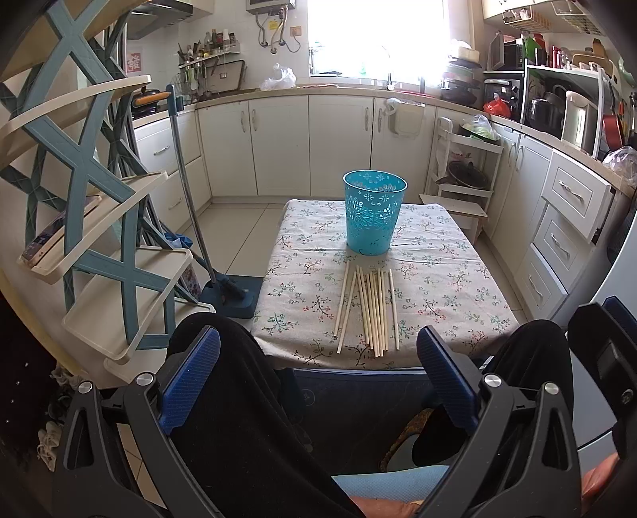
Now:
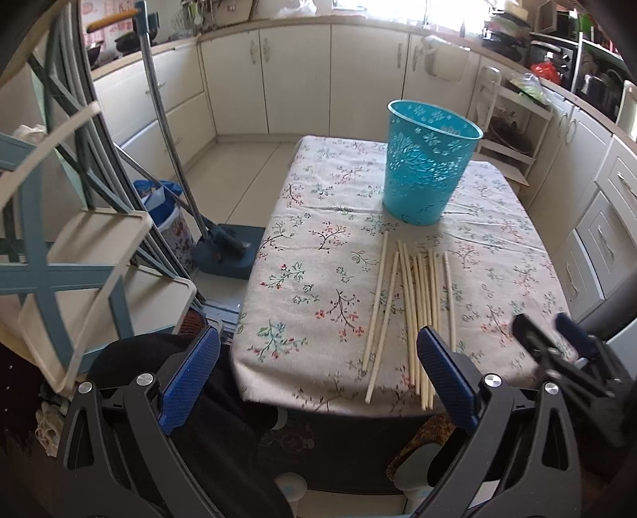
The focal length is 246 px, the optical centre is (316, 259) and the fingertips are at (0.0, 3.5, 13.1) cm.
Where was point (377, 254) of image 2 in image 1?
[342, 275]
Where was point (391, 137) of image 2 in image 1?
[346, 198]
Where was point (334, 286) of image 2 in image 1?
[314, 293]
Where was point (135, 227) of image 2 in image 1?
[181, 258]
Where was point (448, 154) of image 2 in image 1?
[380, 204]
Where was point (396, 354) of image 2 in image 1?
[356, 328]
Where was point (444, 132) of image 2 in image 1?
[376, 191]
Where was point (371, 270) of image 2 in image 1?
[338, 283]
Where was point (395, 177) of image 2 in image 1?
[351, 224]
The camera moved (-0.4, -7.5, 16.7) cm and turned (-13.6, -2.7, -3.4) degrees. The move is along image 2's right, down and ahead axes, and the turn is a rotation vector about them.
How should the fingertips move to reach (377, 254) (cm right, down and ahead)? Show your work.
In image 1: (342, 275)
Lens distortion: small
With the camera's turn undone = (342, 275) rotated by (13.6, 2.7, 3.4) degrees = (355, 218)
Shift in y = 218 − 254 = -36 px
Pixels from centre = 218 − 259 = -41 px
Depth = (focal length × move down − pixels from centre × move ahead) / shift = (246 × (-7.5) − (-41) × 16.7) / (-36) = (-1845 − (-684.7)) / (-36) = -1160.3 / (-36) = 32.2 cm
Right of the camera = (x − centre x) × depth / focal length = (377 − 316) × 32.2 / 246 = 8.0 cm
Down from the camera = (y − centre y) × depth / focal length = (254 − 259) × 32.2 / 246 = -0.7 cm
From the fingertips = (right, down, depth) − fingertips = (8.0, -0.7, 32.2) − (0.0, 3.5, 13.1) = (8.0, -4.2, 19.1) cm
Between the fingers? no
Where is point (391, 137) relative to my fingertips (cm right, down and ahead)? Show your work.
In image 1: (346, 198)
Lens distortion: too large to triangulate
Estimated depth ≈ 28.5 cm
Right of the camera ≈ 9.8 cm
Down from the camera ≈ -16.1 cm
From the fingertips = (right, down, depth) − fingertips = (9.8, -16.1, 28.5) − (0.0, 3.5, 13.1) = (9.8, -19.6, 15.4) cm
Between the fingers? no
